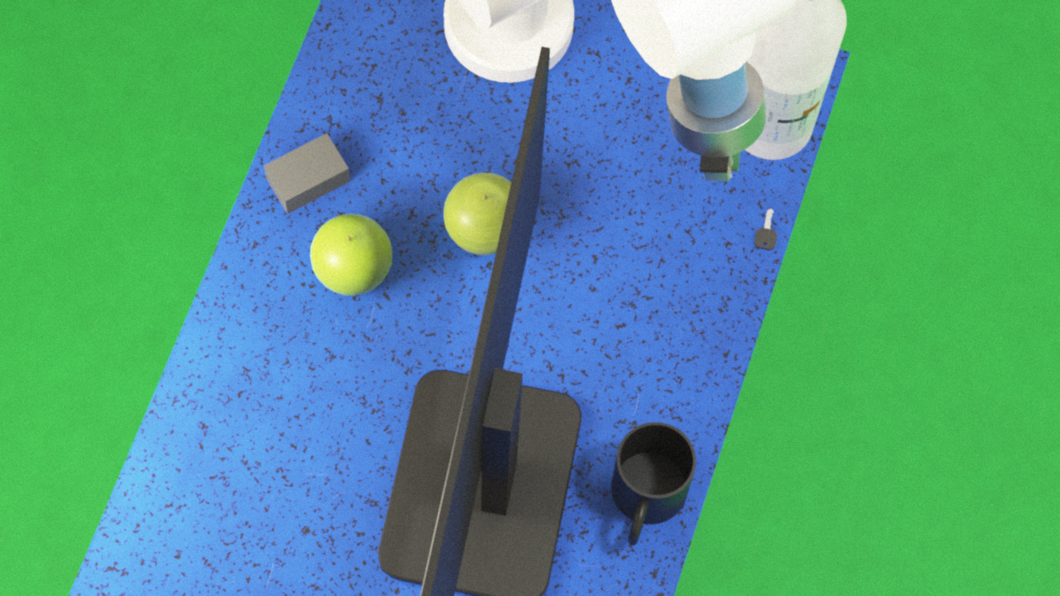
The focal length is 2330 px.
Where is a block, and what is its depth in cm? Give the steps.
Pixel: (307, 173)
Endpoints: (274, 190), (340, 156)
Apparent size = √((340 - 274)² + (190 - 156)²) = 74 px
Physical size ≈ 7.8 cm
Depth = focal length × physical size / apparent size = 2330 × 7.8 / 74 = 245.6 cm
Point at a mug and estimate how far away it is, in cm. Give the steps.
Pixel: (652, 474)
Endpoints: (642, 527), (664, 423)
Apparent size = √((664 - 642)² + (527 - 423)²) = 106 px
Physical size ≈ 10.8 cm
Depth = focal length × physical size / apparent size = 2330 × 10.8 / 106 = 237.4 cm
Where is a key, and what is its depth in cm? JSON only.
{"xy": [766, 234], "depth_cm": 240.9}
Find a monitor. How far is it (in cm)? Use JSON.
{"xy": [486, 436], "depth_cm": 206.2}
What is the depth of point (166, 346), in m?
3.03
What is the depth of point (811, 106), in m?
2.34
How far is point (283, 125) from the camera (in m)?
2.44
